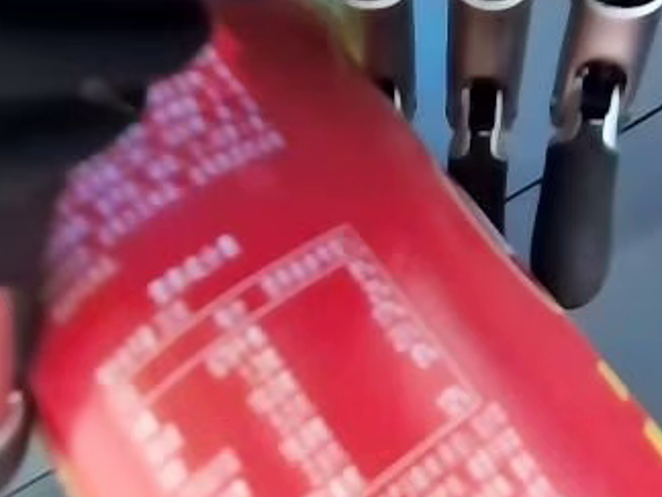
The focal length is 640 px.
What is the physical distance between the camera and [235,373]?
7.3cm

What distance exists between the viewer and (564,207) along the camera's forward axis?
0.115 m

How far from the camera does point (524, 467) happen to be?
6.7 centimetres

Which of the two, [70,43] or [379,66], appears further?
[379,66]

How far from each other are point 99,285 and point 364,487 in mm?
39

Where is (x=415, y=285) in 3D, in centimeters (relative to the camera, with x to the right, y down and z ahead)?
(1.0, 0.4, 7.7)

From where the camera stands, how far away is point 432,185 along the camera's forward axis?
0.088m

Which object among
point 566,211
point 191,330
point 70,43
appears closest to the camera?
point 70,43

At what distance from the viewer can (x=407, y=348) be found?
0.073 meters

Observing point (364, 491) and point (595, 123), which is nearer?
point (364, 491)

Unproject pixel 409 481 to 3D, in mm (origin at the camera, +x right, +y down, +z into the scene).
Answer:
(8, 25, 67)

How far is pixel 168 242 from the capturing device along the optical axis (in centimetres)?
8.1

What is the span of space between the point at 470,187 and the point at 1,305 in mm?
100

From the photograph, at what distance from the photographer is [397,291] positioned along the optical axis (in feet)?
0.250

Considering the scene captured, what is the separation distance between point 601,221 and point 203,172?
7.2cm

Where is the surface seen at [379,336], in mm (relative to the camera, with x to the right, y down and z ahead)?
(6, 10, 73)

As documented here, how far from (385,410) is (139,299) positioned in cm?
3.1

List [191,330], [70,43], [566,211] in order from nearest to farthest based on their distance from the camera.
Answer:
1. [70,43]
2. [191,330]
3. [566,211]

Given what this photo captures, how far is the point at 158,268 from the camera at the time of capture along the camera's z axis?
0.080m

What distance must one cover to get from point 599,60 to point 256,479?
0.300 feet

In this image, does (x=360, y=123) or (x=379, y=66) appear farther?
(x=379, y=66)

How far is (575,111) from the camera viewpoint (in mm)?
117
